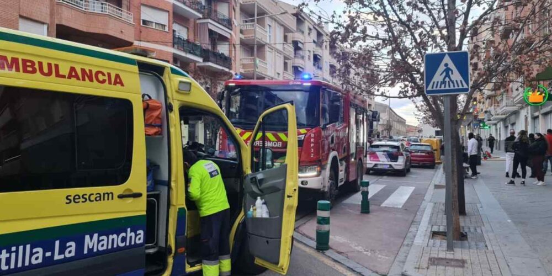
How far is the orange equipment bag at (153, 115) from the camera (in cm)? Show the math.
Edge pixels: (147, 94), (149, 136)
Real size ~ 37.8 cm
Apparent size = sqrt((149 - 147)**2 + (136 - 94)**2) = 42 px
Focal length ~ 430 px
Depth = focal length * real size / apparent size = 430 * 37.8 / 42 = 387.0 cm
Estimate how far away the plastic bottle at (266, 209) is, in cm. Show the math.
Edge pixels: (264, 199), (264, 217)
Real size ~ 18.9 cm
Apparent size = 217 - 199 = 18 px
Depth = focal length * real size / apparent size = 430 * 18.9 / 18 = 451.5 cm
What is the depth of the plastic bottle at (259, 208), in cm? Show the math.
Edge pixels: (259, 196), (258, 217)
Real size ~ 22.0 cm
Apparent size = sqrt((259 - 258)**2 + (217 - 196)**2) = 21 px
Depth = focal length * real size / apparent size = 430 * 22.0 / 21 = 450.5 cm
